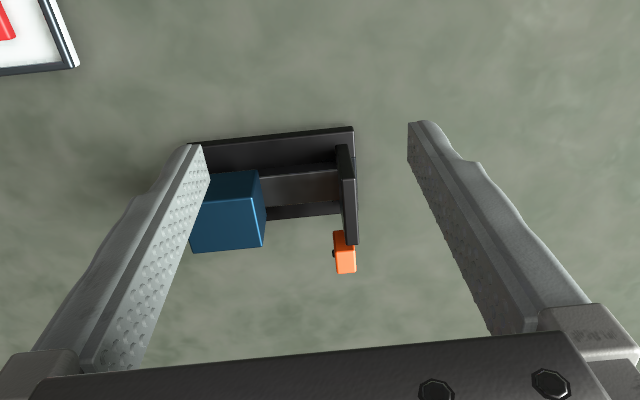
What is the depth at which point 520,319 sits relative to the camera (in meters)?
0.079

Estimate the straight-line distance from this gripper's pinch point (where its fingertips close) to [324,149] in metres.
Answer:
0.177

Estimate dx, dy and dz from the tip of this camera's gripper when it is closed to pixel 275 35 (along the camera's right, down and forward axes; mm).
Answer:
(-27, -102, 138)

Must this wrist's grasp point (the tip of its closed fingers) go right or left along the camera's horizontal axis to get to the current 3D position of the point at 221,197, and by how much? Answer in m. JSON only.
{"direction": "left", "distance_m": 0.065}

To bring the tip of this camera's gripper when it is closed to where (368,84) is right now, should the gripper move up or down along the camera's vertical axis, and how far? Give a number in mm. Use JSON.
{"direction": "up", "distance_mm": 72}

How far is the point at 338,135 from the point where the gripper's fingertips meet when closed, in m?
0.173

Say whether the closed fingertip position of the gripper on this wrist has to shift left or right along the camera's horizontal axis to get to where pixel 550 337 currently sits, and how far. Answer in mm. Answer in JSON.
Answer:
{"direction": "right", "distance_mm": 39}

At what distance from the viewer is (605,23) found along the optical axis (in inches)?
12.20

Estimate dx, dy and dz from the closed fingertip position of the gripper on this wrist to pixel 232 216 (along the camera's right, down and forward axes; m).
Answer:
(-0.058, 0.031, 0.134)

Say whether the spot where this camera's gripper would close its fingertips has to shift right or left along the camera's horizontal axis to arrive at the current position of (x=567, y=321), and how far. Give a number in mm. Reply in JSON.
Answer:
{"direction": "right", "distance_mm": 49}

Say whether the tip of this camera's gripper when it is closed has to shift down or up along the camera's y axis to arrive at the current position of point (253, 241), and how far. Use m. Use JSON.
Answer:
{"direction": "down", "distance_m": 0.051}

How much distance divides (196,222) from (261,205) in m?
0.053

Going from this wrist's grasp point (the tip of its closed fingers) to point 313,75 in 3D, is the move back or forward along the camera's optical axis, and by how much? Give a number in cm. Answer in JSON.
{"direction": "forward", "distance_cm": 15.5}

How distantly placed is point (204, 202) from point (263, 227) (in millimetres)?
54

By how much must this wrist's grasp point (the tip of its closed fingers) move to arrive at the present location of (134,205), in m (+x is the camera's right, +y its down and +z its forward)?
(-0.051, 0.021, -0.041)

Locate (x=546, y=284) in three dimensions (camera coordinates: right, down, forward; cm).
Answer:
(4.5, 1.7, 8.3)

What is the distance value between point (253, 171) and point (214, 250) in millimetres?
68

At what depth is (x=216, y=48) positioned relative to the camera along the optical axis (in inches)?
12.14

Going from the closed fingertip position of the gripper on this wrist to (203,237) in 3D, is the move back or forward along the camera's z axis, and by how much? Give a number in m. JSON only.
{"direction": "forward", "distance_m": 0.143}

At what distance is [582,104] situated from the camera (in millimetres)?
343
